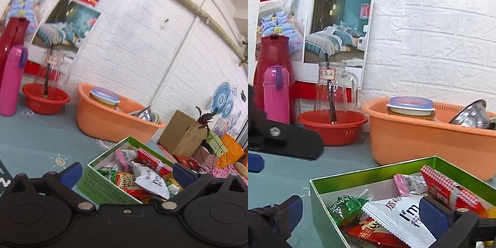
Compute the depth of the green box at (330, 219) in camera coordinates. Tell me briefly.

It's about 19.5 centimeters away.

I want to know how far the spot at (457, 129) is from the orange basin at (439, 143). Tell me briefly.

approx 4.8 centimeters

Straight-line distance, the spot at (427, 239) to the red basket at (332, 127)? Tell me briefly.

approx 40.5 centimeters

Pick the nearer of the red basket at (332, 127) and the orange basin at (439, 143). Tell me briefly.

The orange basin is nearer the lens.

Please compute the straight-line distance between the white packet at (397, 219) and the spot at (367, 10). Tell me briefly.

Close to 58.0 centimeters.

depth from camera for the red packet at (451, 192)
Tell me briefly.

22.7 centimeters from the camera.

